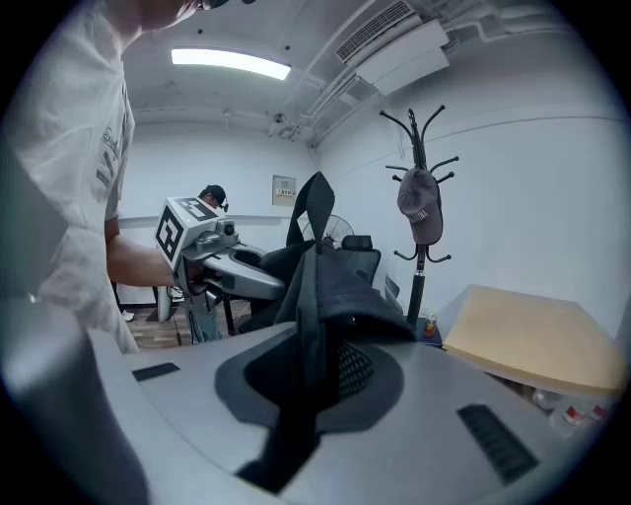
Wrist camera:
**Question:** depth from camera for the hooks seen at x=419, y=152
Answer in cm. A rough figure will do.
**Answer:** 49

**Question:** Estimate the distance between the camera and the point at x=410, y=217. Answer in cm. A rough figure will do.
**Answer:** 47

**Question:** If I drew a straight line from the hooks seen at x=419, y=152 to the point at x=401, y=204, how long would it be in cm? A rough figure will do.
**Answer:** 28

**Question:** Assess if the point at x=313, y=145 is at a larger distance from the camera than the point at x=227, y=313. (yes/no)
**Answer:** yes

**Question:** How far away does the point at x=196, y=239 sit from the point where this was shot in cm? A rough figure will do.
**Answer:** 15

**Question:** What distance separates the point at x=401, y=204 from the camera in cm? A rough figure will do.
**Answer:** 48

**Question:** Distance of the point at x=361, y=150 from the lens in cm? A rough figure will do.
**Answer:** 187

